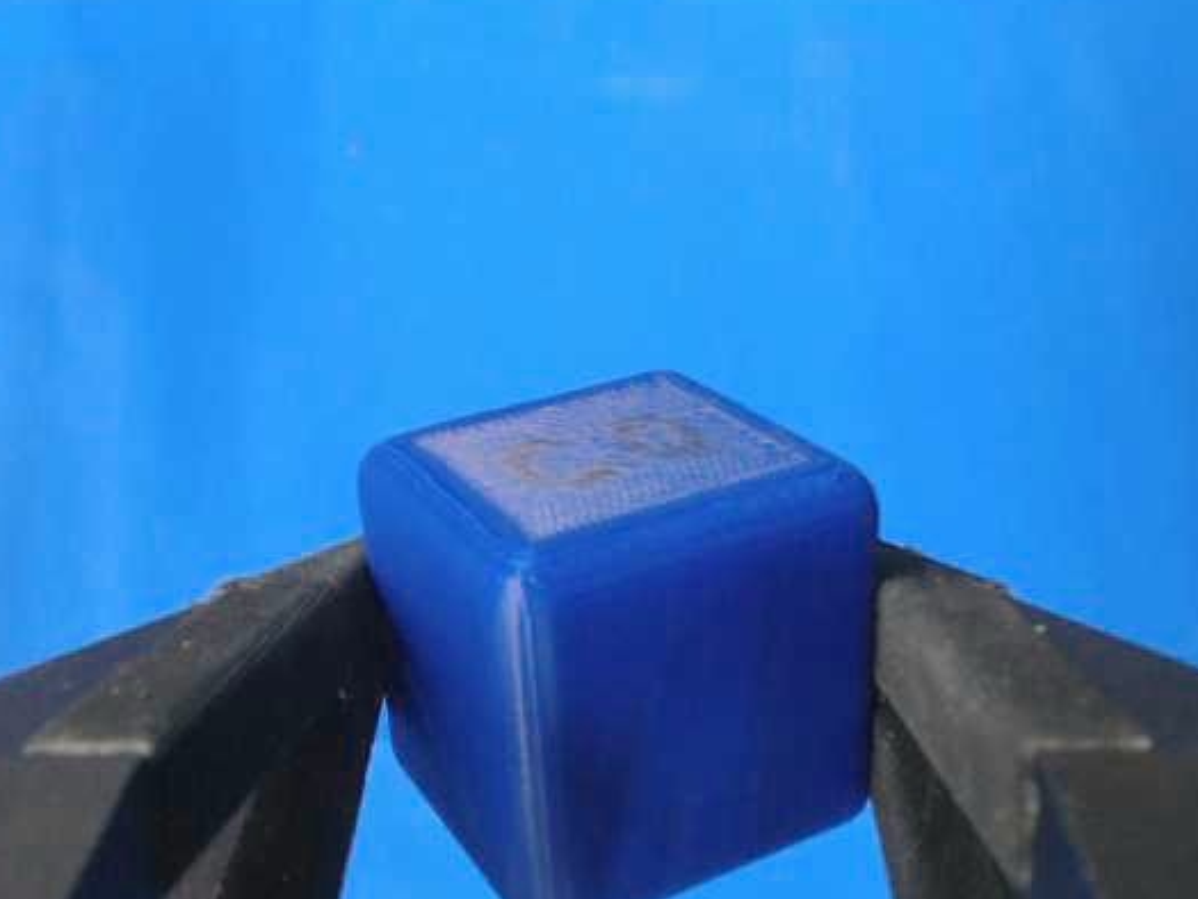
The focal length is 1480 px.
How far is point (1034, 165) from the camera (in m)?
0.485
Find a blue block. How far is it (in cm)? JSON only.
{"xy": [619, 628], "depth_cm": 11.8}
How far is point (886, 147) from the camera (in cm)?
48.2
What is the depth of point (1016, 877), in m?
0.101
